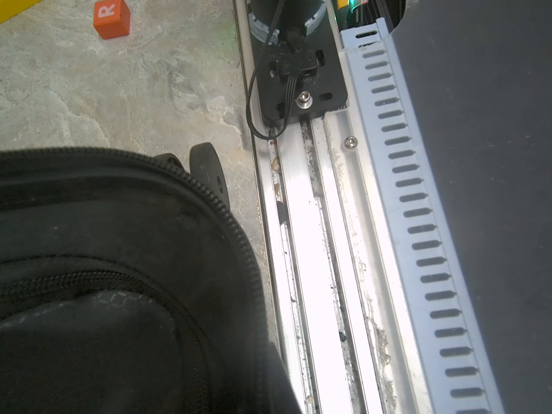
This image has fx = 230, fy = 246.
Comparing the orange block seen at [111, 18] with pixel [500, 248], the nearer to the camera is pixel [500, 248].
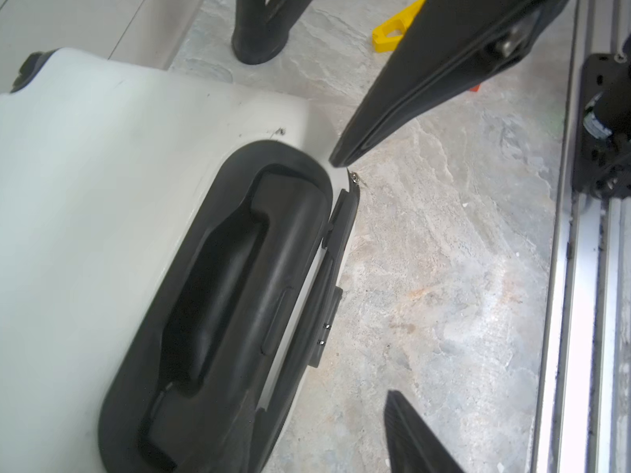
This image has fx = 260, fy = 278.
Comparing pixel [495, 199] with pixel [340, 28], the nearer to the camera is pixel [495, 199].
